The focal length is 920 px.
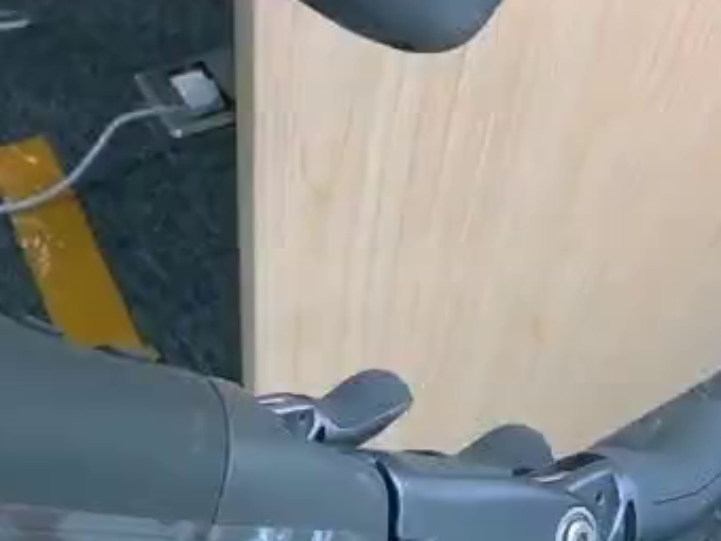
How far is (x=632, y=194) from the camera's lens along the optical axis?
0.501m

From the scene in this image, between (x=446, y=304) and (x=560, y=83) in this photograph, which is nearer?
(x=560, y=83)

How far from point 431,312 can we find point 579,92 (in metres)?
0.146

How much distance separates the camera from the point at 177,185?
0.998 metres

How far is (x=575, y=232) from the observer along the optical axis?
500 mm

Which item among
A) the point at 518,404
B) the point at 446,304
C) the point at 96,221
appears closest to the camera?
the point at 446,304

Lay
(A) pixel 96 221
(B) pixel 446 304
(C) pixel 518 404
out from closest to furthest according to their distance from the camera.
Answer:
(B) pixel 446 304 → (C) pixel 518 404 → (A) pixel 96 221

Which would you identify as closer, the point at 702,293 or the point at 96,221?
the point at 702,293

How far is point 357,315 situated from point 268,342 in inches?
1.78

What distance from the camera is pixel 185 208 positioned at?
3.220 feet

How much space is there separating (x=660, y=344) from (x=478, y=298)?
0.290 metres

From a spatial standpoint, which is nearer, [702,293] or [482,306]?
[482,306]

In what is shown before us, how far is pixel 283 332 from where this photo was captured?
1.400 feet

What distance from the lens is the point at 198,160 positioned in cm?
102.1

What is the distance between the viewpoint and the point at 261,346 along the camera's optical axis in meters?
0.430

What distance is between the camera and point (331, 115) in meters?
0.333

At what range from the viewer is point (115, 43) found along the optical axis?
1118 millimetres

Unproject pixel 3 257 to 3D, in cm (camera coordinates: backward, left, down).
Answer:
(-92.8, 33.0, -1.5)

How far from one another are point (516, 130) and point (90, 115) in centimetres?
74.9

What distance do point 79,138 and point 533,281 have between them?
0.655 meters

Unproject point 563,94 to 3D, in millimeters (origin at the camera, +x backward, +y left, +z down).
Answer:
(-395, -90, -78)

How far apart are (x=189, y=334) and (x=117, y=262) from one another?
10.8 centimetres

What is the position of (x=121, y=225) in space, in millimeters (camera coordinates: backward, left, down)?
(-959, 231, -47)
